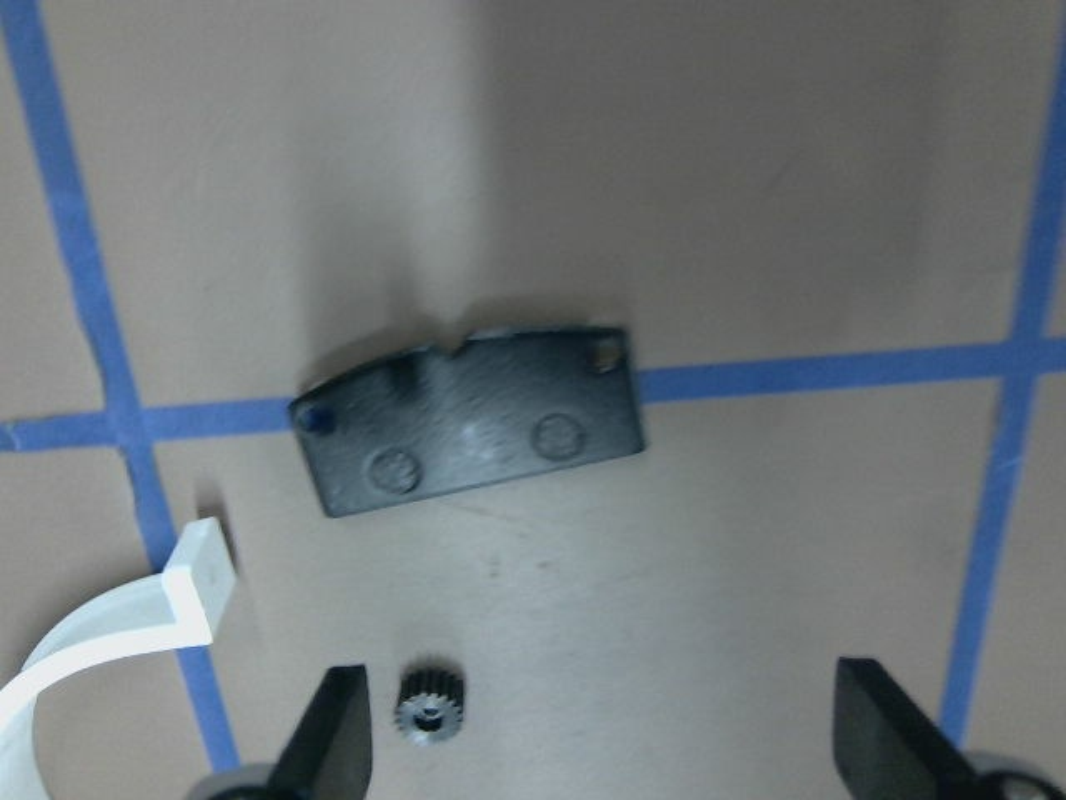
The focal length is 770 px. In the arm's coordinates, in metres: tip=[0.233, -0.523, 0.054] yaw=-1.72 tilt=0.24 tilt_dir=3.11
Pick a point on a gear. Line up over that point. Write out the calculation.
Gear: pixel (430, 692)
Spot straight below the gripper: (574, 520)
Error right in the picture: about -0.045 m
Error up in the picture: about -0.052 m
Picture right, in the arm's axes = (cos(yaw), sin(yaw)) = (cos(-1.72), sin(-1.72)) = (-0.149, -0.989)
Picture up, in the arm's axes = (-sin(yaw), cos(yaw)) = (0.989, -0.149)
Move = error right * picture right + error up * picture up = -0.045 * (-0.149, -0.989) + (-0.052) * (0.989, -0.149) = (-0.045, 0.052) m
Goal = tip + move = (0.233, -0.523) + (-0.045, 0.052) = (0.188, -0.471) m
Distance to move = sqrt((-0.045)^2 + 0.052^2) = 0.069 m
Lined up before the move (within 0.02 m)? 0.069 >= 0.02, so no
